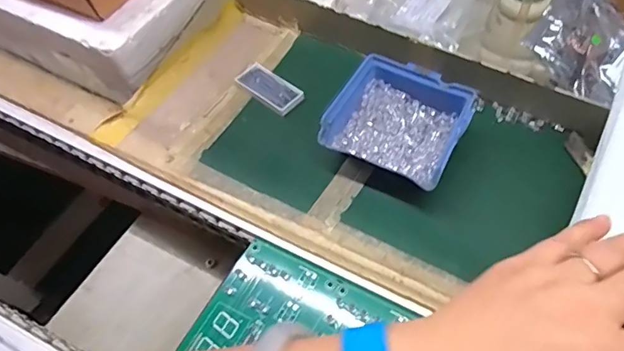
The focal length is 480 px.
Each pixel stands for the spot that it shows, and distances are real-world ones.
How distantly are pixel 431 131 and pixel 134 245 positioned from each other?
32.4 centimetres

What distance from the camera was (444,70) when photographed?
16.33 inches

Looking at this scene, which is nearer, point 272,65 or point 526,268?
point 526,268

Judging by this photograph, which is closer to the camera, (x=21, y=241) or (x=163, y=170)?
(x=163, y=170)

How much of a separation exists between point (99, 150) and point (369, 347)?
34.5 cm

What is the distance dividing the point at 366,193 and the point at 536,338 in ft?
0.687

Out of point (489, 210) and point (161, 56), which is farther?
point (161, 56)

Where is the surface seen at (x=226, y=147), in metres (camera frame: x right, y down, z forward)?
(-0.070, -0.025, 0.432)

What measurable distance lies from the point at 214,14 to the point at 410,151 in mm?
255

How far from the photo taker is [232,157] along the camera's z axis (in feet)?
1.408

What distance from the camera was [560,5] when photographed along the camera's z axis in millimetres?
455

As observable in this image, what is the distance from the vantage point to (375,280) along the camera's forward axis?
352mm

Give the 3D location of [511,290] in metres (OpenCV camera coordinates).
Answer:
(0.092, 0.053, 0.214)

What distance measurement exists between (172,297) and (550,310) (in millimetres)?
386

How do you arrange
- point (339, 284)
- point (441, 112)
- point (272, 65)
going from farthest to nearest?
point (272, 65) > point (441, 112) > point (339, 284)

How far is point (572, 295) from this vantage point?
0.202 meters

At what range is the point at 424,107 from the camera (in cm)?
40.7

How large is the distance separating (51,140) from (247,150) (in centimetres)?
18.1

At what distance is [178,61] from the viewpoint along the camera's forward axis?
491 millimetres

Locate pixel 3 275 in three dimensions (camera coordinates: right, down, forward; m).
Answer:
(-0.623, 0.204, 1.162)

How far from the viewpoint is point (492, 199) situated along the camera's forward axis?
0.383 metres

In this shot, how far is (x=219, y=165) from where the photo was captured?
0.427m

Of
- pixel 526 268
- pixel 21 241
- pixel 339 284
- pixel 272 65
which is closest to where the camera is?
pixel 526 268
